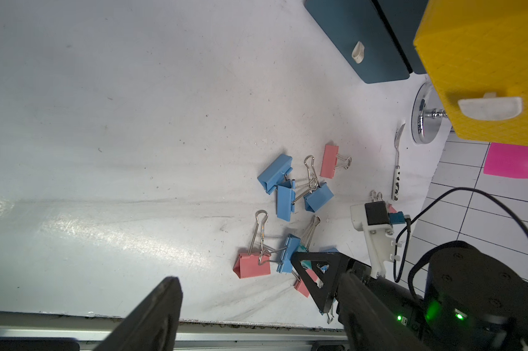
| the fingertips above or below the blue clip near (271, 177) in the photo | below |
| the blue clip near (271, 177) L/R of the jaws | right |
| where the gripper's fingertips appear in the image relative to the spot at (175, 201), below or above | below |
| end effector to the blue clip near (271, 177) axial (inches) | 6.9 |
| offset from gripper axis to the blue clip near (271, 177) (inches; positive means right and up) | (0.9, -1.9) |
